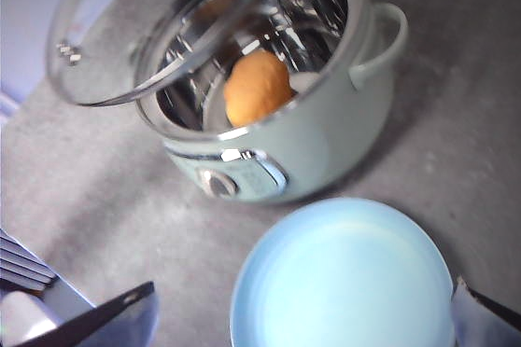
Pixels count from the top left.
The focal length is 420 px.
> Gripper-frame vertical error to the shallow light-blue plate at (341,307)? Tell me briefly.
14.6 cm down in the wrist view.
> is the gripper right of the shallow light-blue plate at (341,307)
No
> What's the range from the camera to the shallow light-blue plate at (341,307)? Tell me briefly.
38.0 cm or so.
